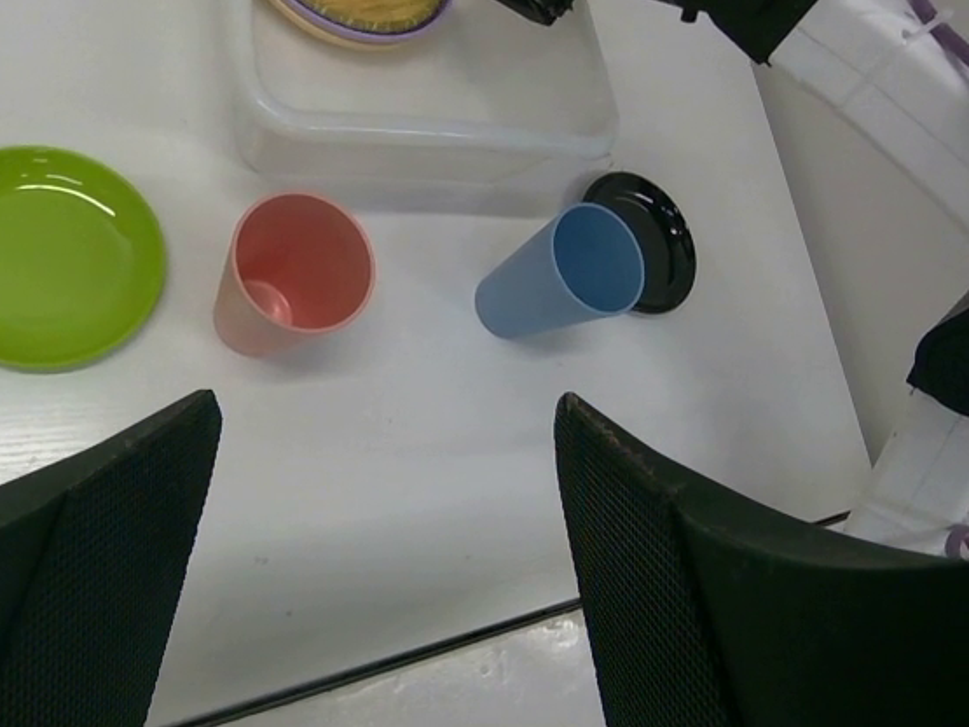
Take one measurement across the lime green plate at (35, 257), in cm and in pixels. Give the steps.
Physical span ≈ 15.3 cm
Opposite edges: (34, 145), (34, 371)
Apparent span = 371 - 145 = 226 px
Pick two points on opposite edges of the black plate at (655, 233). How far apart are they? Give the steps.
Physical span ≈ 14.8 cm
Opposite edges: (617, 172), (677, 306)
Apparent span = √((677 - 617)² + (306 - 172)²) = 147 px
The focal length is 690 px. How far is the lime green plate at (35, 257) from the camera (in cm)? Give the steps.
Distance from the camera = focal length · physical span / apparent span = 690 · 15.3 / 226 = 46.7 cm
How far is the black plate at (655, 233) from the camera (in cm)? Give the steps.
Distance from the camera = focal length · physical span / apparent span = 690 · 14.8 / 147 = 69.5 cm
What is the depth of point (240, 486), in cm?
47.3
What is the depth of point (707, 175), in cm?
78.9
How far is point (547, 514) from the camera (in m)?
0.575
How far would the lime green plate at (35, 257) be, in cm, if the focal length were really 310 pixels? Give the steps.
Distance from the camera = focal length · physical span / apparent span = 310 · 15.3 / 226 = 21.0 cm
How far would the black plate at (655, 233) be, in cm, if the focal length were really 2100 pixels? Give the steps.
Distance from the camera = focal length · physical span / apparent span = 2100 · 14.8 / 147 = 211.4 cm
